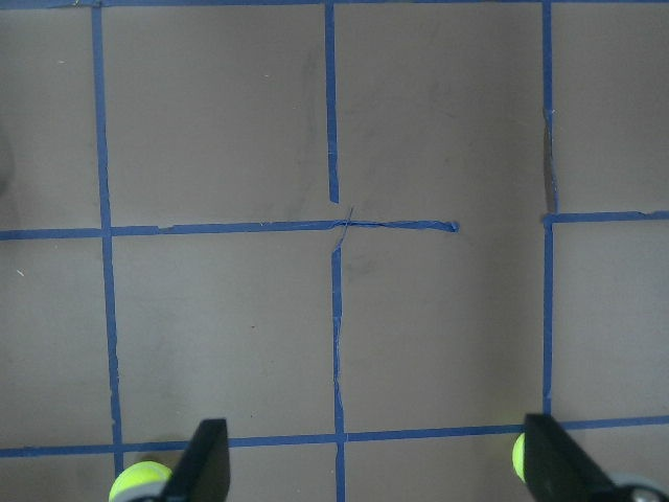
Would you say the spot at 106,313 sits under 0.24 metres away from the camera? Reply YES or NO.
NO.
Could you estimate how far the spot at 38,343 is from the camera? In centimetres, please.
52.3 centimetres.
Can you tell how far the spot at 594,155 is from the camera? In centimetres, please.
53.7 centimetres.
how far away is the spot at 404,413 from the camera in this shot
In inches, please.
21.6 inches.
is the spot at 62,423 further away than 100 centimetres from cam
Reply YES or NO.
NO.
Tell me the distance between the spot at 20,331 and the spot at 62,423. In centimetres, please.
11.0 centimetres.
